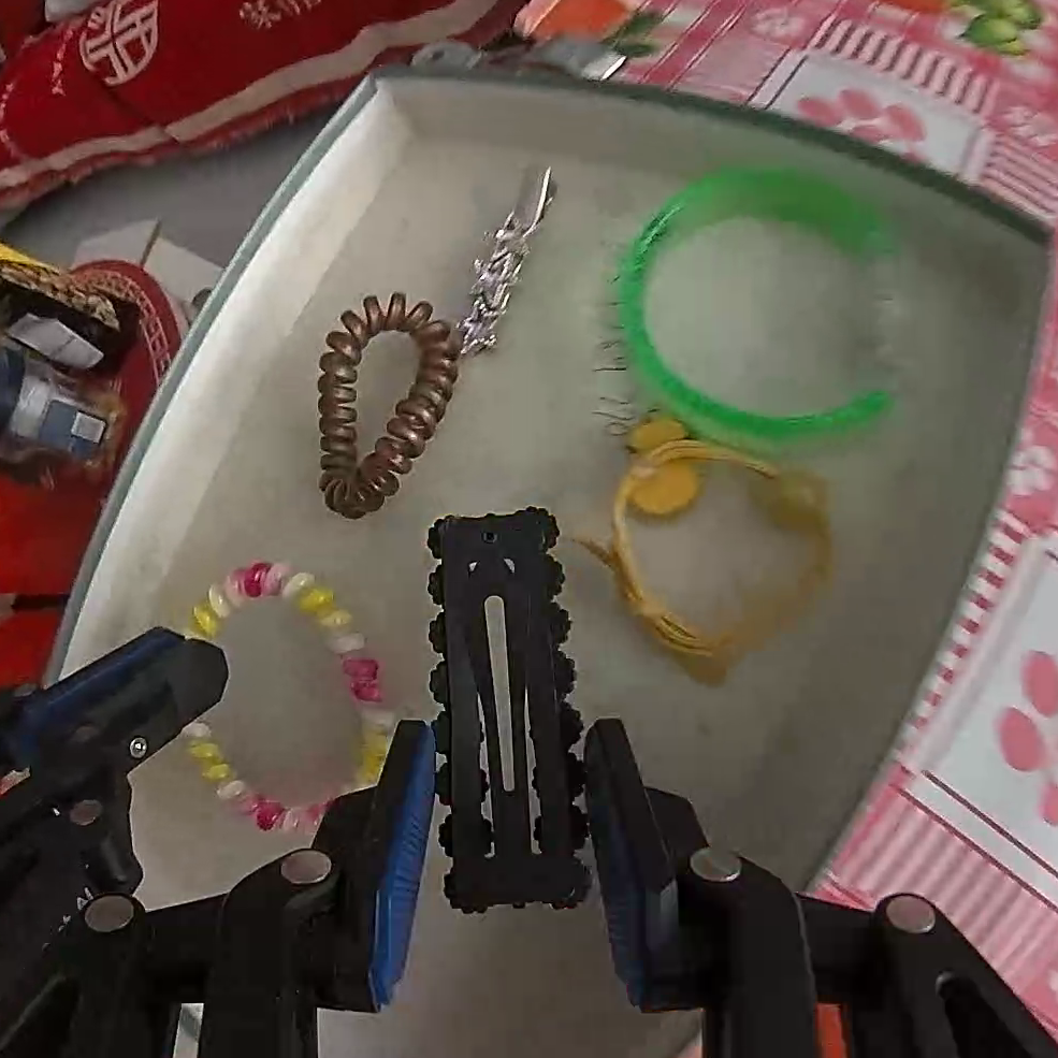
- Facing the lens head-on, would the grey tray located at (223,403) be off to your right or left?
= right
- Suppose the image is mirrored across its vertical midline. Is the grey tray located at (223,403) then left or right of centre?
= right
- If the photo were rotated 90 degrees clockwise, which would be further right: the black scalloped snap clip located at (508,704) or the silver hair clip located at (508,269)?
= the silver hair clip
